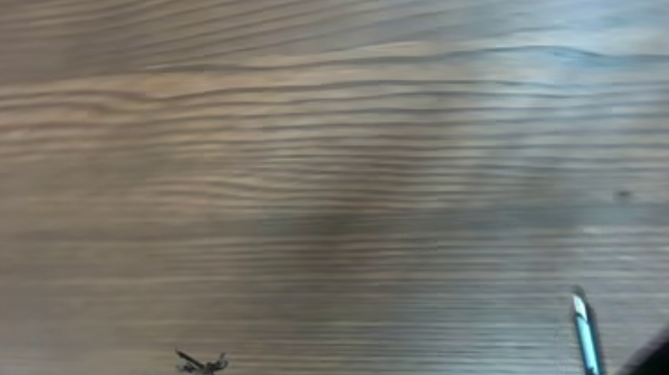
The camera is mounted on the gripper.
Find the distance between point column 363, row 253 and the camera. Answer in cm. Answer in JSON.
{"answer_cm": 27.0}
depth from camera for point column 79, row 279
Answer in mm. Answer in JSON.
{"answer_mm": 305}
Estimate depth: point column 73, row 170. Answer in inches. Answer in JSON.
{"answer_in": 11.7}
